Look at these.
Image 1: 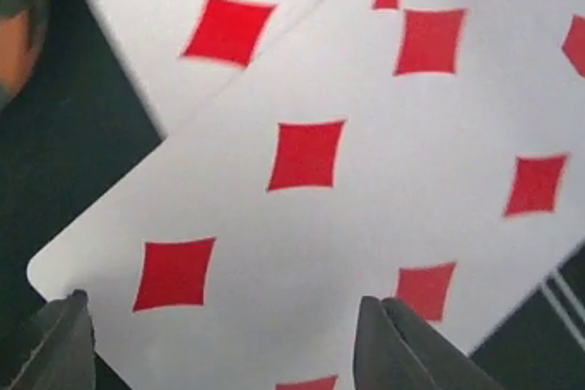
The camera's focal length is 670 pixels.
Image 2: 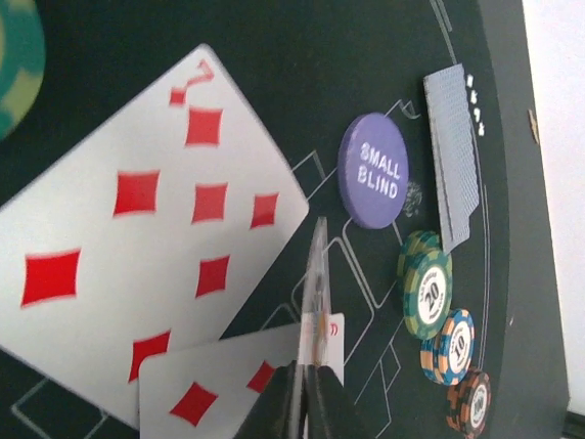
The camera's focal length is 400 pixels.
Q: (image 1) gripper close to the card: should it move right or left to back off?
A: left
